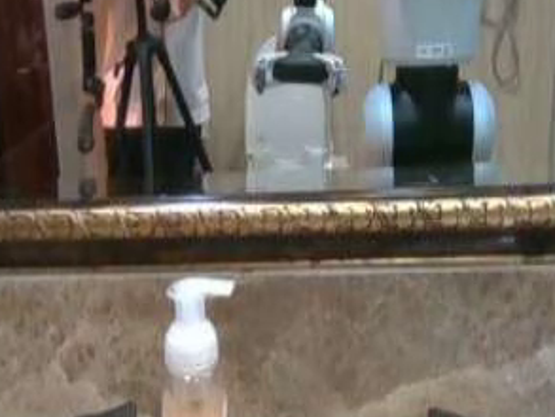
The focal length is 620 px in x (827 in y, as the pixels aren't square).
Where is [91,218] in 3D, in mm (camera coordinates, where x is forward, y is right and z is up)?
(560, -172, -7)

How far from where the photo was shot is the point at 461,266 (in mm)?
563

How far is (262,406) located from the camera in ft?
1.949

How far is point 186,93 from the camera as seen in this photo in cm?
167.6

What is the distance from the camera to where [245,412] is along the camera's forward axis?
23.46 inches

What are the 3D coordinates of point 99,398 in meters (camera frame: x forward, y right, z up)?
(0.601, -0.178, -0.142)

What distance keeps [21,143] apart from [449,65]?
1380 millimetres

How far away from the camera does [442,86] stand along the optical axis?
121.2cm

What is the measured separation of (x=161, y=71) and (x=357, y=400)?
1.183m

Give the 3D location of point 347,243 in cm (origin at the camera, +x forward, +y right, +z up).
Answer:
(56.1, 6.3, -2.4)

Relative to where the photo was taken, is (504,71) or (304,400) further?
(504,71)

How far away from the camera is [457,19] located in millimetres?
1176

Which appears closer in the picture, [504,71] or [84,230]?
[84,230]

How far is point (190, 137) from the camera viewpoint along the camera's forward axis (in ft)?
5.554

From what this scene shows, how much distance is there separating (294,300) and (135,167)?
4.043 ft

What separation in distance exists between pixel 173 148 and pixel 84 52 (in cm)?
30.5

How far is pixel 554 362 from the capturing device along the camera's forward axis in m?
0.574

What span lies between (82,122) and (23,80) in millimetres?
463

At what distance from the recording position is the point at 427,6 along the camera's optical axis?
3.816 feet

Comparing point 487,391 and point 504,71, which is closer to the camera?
point 487,391

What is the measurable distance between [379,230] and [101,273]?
0.861 ft
